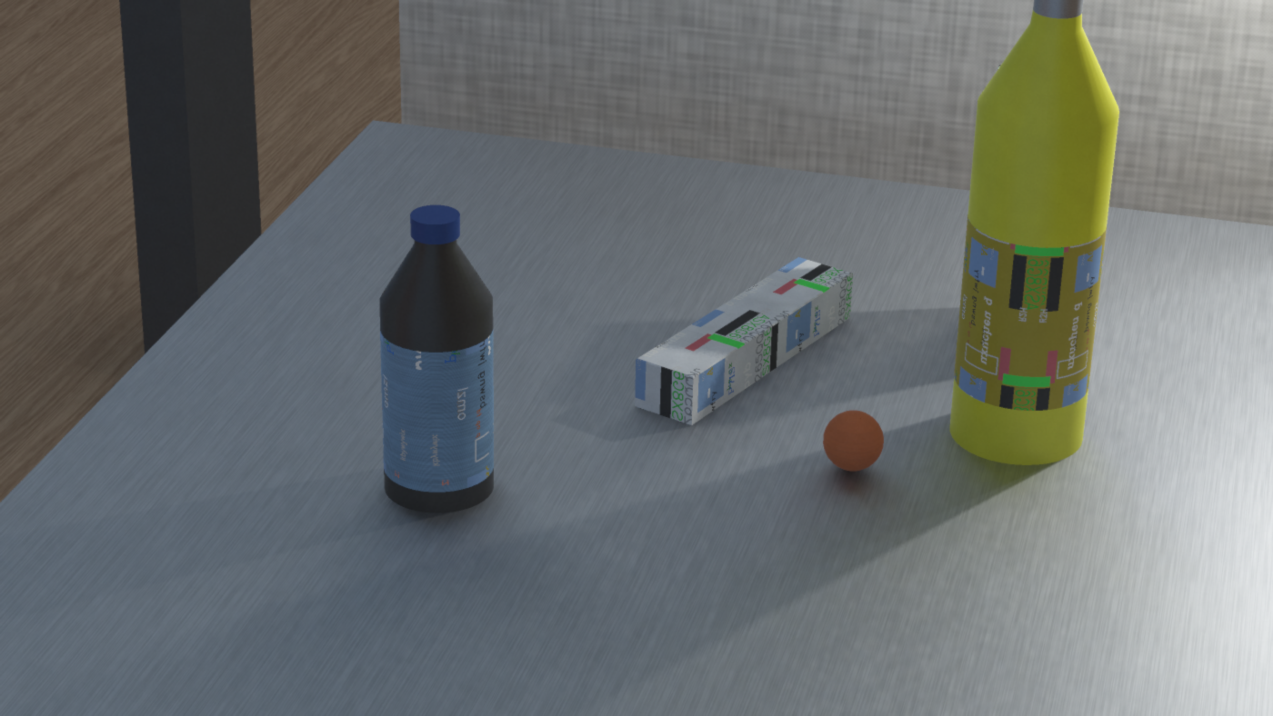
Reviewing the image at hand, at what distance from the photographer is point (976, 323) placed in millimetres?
1662

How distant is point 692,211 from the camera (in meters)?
2.047

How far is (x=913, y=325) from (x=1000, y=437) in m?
0.206

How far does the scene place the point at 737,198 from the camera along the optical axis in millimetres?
2072

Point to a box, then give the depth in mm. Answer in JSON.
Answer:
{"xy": [742, 341], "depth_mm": 1757}

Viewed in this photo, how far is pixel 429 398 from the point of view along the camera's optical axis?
5.178ft

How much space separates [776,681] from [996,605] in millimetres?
158

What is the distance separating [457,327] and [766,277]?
0.354 meters

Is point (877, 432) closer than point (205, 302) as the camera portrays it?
Yes

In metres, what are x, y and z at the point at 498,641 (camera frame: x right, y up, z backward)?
(-0.079, -0.163, -1.484)

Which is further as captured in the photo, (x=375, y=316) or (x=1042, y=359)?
(x=375, y=316)

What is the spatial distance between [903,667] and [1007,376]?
0.871 ft

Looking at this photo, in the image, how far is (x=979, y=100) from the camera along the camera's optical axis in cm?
162.2

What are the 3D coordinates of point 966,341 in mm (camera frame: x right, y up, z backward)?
(213, 11, -1677)

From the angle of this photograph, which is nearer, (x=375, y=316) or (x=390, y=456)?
(x=390, y=456)

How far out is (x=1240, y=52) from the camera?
209.9 centimetres

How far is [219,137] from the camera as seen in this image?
11.187 feet

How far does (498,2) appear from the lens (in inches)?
88.40
